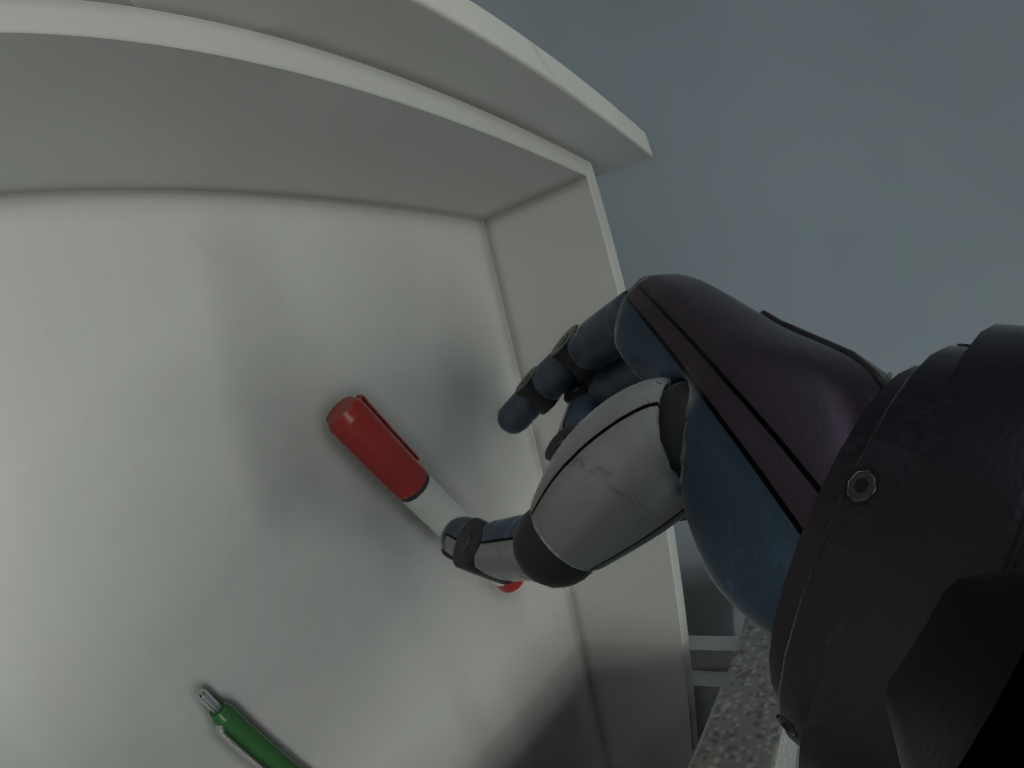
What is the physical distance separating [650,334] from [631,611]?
253 millimetres

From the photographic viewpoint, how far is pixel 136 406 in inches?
4.95

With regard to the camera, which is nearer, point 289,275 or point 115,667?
point 115,667

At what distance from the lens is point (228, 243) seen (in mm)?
161

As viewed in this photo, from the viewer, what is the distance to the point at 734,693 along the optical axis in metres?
0.21

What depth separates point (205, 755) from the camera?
112 millimetres

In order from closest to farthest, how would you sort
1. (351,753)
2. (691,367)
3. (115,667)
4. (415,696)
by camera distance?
(691,367) < (115,667) < (351,753) < (415,696)

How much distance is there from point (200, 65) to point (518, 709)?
0.33 metres

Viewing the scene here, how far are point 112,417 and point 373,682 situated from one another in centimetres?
14.7

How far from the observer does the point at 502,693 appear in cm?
24.0

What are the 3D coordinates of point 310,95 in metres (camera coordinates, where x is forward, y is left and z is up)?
(0.120, 0.060, 0.086)

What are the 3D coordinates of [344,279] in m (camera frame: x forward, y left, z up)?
(0.206, 0.074, 0.046)

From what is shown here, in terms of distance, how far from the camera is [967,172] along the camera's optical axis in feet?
0.68

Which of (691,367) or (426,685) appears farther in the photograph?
(426,685)

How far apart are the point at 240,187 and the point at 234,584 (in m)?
0.15

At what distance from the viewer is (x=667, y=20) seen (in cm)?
30.2

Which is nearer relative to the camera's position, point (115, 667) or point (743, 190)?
point (115, 667)

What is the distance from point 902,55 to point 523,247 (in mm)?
316

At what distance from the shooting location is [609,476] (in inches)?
3.06

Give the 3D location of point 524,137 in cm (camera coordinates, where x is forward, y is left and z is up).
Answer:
(20.2, -0.6, 11.1)

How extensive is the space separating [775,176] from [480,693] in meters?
0.38

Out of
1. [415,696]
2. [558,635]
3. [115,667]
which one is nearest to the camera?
[115,667]

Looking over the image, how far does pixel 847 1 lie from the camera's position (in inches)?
8.71
